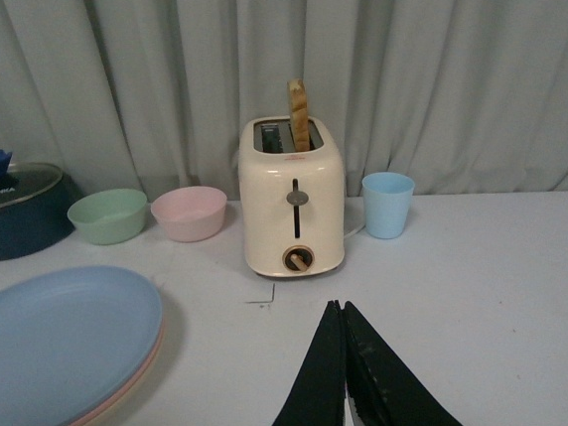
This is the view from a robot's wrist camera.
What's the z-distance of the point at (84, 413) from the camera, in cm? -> 32.3
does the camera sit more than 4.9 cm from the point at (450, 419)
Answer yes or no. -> Yes
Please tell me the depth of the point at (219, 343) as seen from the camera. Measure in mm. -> 436
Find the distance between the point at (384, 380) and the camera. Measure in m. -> 0.071
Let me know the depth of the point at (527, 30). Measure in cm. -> 55.9
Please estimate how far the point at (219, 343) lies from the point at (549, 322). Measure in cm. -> 37.8
